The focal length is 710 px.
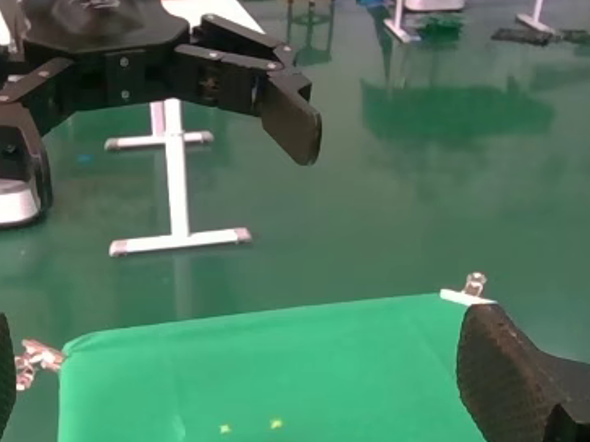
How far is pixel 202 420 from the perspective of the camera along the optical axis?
0.818m

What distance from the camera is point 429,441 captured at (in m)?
0.817

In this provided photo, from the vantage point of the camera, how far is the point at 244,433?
80.5cm

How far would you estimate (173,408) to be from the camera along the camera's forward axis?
832 millimetres

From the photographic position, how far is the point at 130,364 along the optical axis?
35.37 inches

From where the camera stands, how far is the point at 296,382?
0.889m
